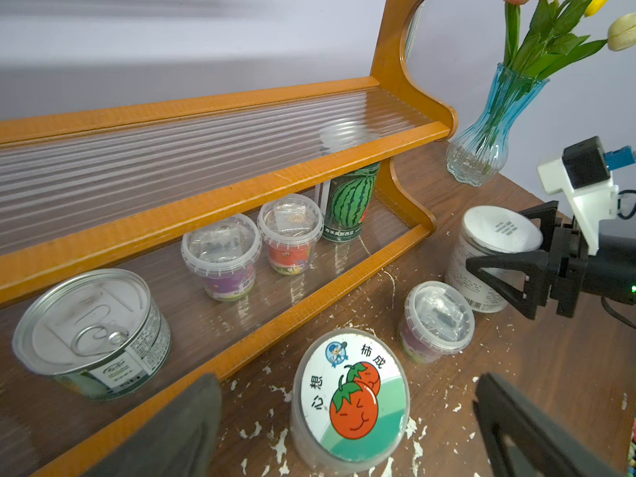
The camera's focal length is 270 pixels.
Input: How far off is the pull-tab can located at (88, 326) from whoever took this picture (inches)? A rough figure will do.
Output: 8 in
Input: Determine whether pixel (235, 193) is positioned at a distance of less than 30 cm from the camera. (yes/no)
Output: Yes
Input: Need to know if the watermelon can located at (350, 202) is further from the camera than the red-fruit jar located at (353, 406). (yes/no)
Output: Yes
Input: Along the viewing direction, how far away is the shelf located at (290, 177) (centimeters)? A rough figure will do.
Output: 21 cm
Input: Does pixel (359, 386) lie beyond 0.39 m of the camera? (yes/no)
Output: No
